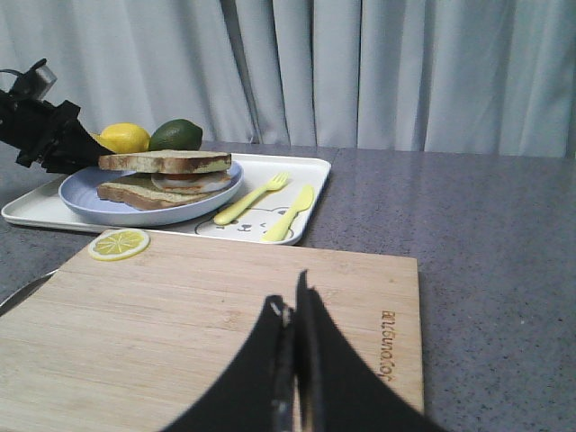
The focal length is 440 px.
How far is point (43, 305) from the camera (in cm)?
36.7
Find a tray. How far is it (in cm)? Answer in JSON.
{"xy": [40, 207], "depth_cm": 57.5}
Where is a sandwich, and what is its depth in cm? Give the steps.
Location: (168, 179)
Endpoints: (104, 182), (231, 177)
Size in the image = √((231 − 104)² + (182 − 177)²) = 127 px
Actual size ≈ 16.2 cm
Depth = focal length × actual size ÷ size in the image = 440 × 16.2 ÷ 127 = 56.1 cm
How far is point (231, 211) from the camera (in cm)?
53.1
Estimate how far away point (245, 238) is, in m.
0.49
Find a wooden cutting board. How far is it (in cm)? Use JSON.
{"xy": [114, 346], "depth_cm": 32.3}
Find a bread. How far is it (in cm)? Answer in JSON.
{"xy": [160, 161], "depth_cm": 51.1}
